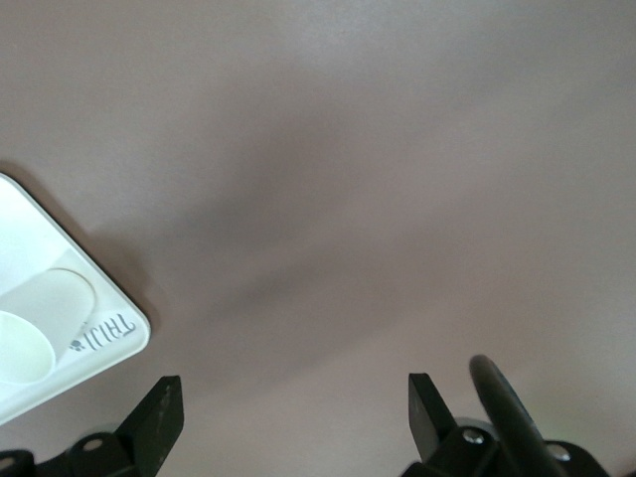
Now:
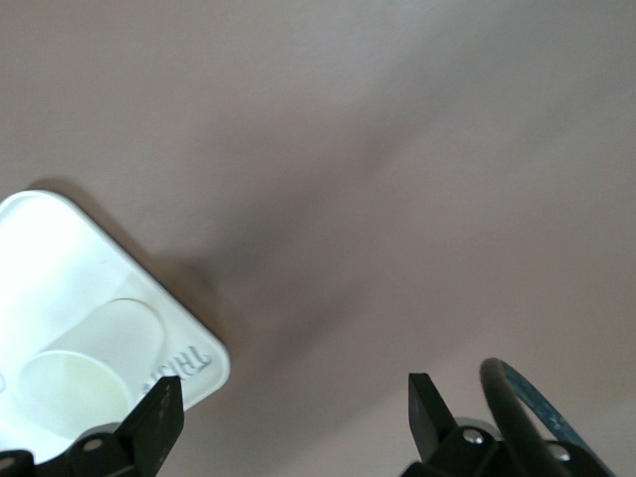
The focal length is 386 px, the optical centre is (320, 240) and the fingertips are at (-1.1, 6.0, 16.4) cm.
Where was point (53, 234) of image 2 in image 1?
out of view
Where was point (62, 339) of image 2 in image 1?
[3, 298]
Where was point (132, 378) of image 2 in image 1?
[61, 337]
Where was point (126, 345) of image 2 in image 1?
[57, 309]
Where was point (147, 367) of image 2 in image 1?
[76, 328]
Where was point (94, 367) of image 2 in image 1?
[28, 325]
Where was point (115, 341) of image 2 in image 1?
[48, 305]
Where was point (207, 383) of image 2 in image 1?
[130, 346]
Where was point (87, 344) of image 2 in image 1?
[25, 305]
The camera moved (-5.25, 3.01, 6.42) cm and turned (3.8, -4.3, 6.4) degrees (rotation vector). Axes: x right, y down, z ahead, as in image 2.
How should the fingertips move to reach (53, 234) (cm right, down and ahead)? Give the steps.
Same point in image 1: out of view, so can't triangulate
Depth by eye ≈ 29.4 cm
Right of the camera ≈ -20.6 cm
Down from the camera ≈ -0.5 cm
Offset = (right, down, depth) - fingertips = (-20.6, -0.5, 29.4) - (-1.1, 6.0, 16.4) = (-19.5, -6.5, 13.0) cm
Between the fingers? no
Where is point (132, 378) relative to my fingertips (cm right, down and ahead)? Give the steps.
Same point in image 1: (61, 337)
Lens distortion: small, but the point shifts too little to triangulate reliably
Depth by eye ≈ 25.8 cm
Right of the camera ≈ -12.7 cm
Down from the camera ≈ 9.3 cm
Offset = (right, down, depth) - fingertips = (-12.7, 9.3, 25.8) - (-1.1, 6.0, 16.4) = (-11.6, 3.3, 9.4) cm
Between the fingers? no
